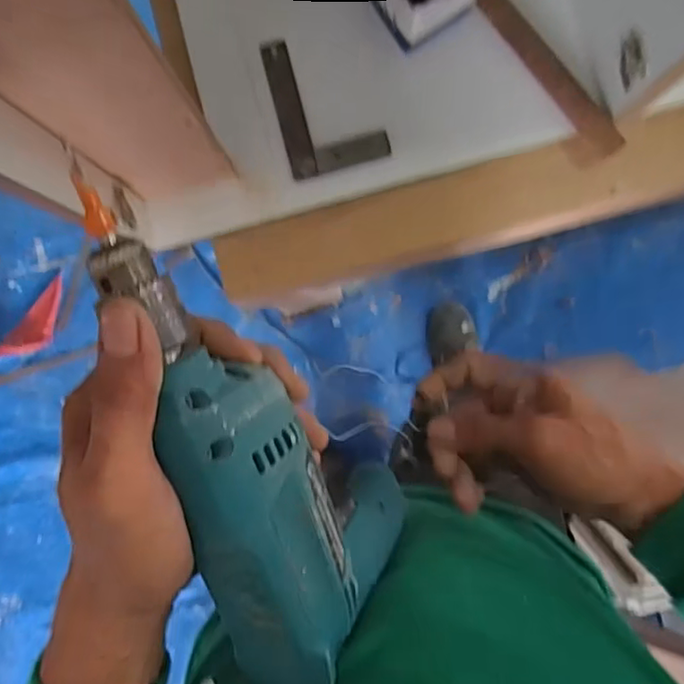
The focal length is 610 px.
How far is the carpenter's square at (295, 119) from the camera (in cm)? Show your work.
Edges: (280, 39), (317, 176)
Physical span: about 17.9 cm
Apparent span = sqrt((317 - 280)^2 + (176 - 39)^2) = 142 px
Depth = focal length * physical span / apparent span = 610 * 17.9 / 142 = 76.9 cm
